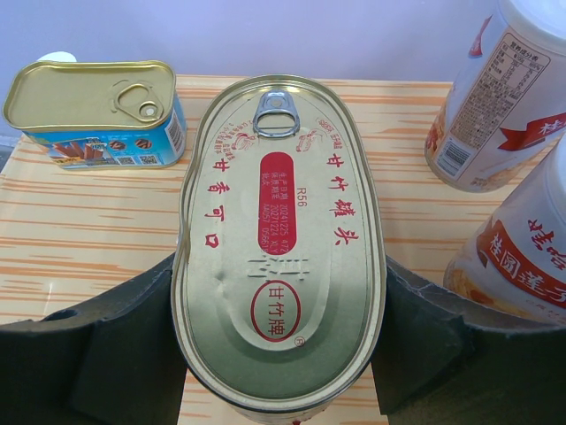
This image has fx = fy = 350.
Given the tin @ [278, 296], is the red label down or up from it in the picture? up
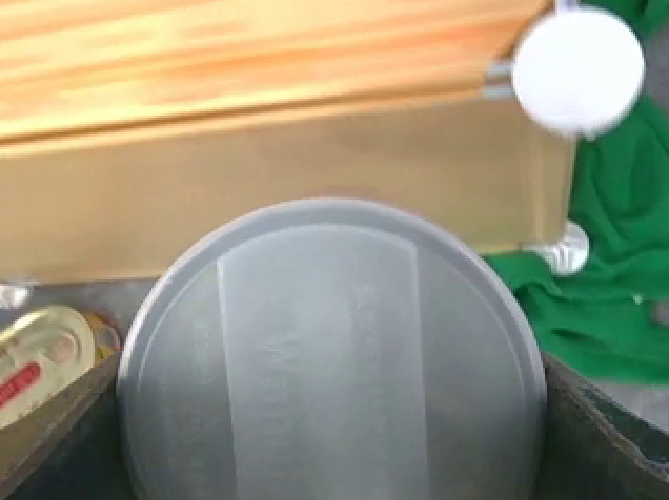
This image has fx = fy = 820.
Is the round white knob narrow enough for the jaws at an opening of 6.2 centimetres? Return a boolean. true
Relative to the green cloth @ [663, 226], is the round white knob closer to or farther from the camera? closer
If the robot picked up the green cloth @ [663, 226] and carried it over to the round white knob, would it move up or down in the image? up
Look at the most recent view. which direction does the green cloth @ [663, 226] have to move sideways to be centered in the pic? left
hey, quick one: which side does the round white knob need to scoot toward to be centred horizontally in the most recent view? left
